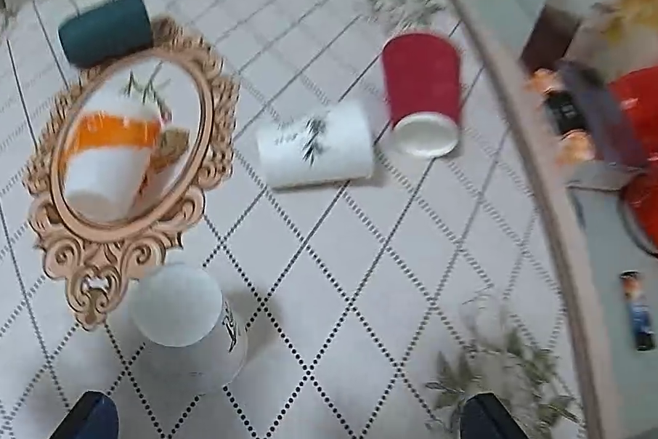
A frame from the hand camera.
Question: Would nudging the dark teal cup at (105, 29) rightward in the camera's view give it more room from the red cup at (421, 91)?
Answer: no

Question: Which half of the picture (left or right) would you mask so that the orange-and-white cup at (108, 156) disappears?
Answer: left

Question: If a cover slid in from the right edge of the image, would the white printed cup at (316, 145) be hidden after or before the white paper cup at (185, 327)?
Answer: before

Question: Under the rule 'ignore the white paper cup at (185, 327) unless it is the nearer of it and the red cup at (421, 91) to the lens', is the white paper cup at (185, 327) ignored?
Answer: no

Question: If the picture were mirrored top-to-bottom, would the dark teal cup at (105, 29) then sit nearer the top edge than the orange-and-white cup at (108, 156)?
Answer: no

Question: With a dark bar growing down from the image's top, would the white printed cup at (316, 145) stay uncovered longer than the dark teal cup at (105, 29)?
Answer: yes

